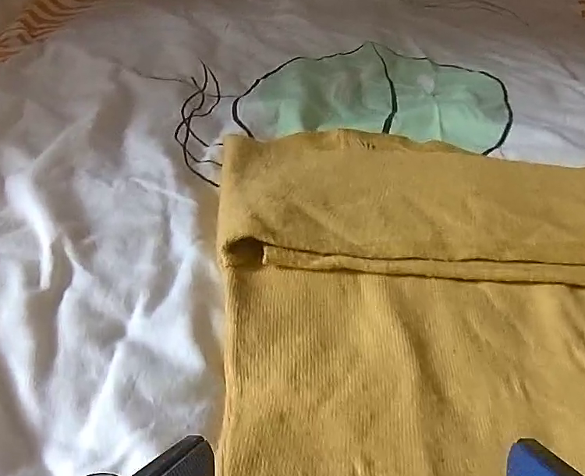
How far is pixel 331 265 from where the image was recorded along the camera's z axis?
0.911 feet

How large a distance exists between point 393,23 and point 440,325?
19.54 inches

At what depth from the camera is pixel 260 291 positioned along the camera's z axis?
10.53 inches

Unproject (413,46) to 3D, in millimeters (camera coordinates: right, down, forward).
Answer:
(122, -205, 584)

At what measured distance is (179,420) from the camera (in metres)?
0.209

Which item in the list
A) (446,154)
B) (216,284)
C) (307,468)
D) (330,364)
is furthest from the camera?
(446,154)

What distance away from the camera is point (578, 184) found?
34.4cm

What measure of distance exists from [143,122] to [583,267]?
312mm

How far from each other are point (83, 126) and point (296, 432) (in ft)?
0.954

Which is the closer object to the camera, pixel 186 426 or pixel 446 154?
pixel 186 426

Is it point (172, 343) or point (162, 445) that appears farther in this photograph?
point (172, 343)

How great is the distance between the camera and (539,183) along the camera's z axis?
1.122 ft

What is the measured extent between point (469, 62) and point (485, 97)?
4.02 inches

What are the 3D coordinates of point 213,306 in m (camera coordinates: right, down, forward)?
(-0.036, 0.030, 0.261)

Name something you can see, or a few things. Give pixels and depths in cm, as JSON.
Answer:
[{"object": "white cover", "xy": [41, 230], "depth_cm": 30.1}, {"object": "yellow sweater", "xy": [525, 357], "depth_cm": 23.6}, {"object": "mustard-yellow sweater", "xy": [447, 357], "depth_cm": 23.5}]

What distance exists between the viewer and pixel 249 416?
0.209 m

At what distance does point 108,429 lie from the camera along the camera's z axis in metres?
0.203

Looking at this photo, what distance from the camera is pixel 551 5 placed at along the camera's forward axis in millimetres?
838
